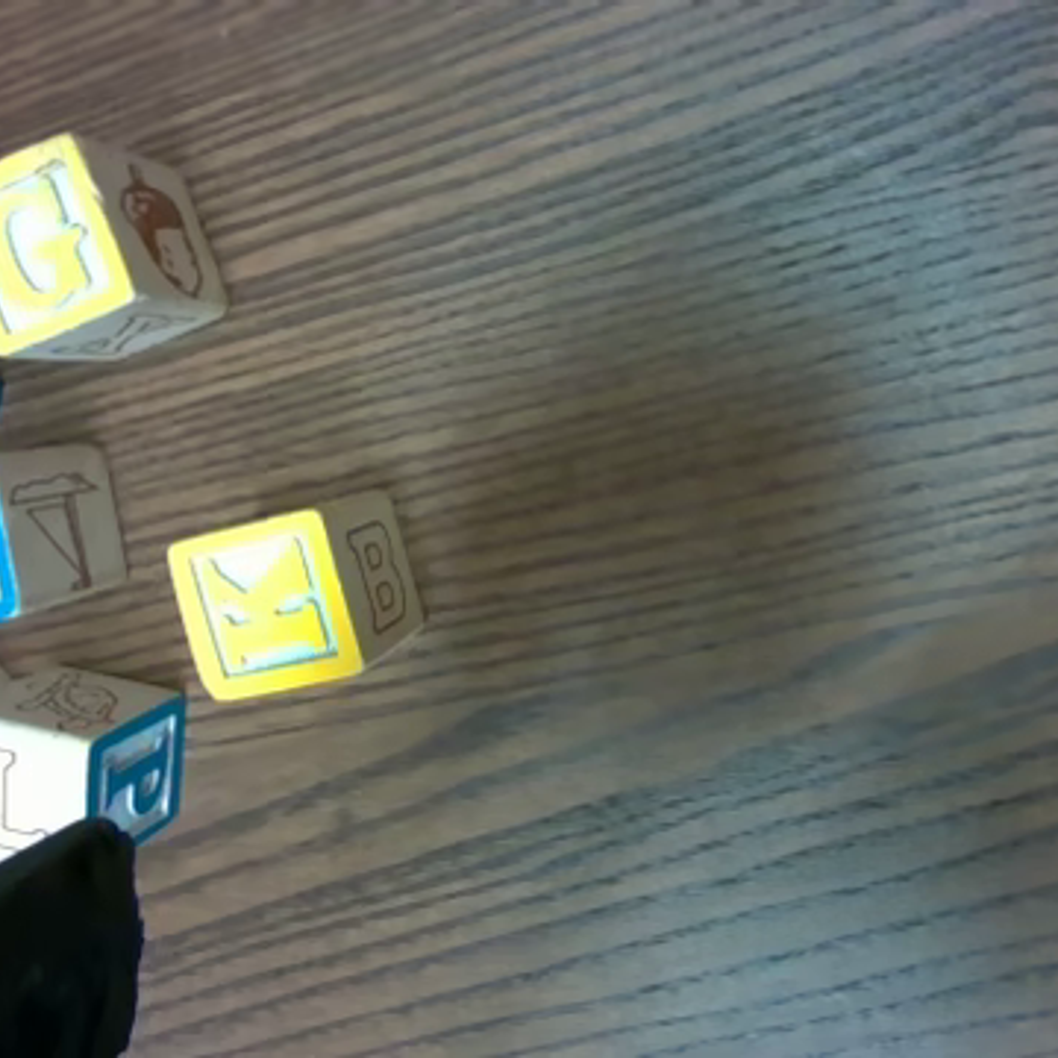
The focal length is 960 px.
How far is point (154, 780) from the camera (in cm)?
19.5
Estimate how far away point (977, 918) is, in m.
0.18
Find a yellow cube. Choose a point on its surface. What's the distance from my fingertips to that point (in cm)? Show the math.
Where the fingertips would meet: pixel (632, 874), depth ≈ 9.5 cm
Yellow cube: pixel (72, 221), depth ≈ 15.8 cm
Forward = object depth − fingertip depth = 15.8 − 9.5 = 6.3 cm
Right of the fingertips ≈ -9.4 cm
Down from the fingertips ≈ -8.5 cm
Total distance = √(forward² + right² + down²) = √(6.3² + (-9.4)² + (-8.5)²) = 14.2 cm
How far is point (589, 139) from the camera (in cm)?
17.3
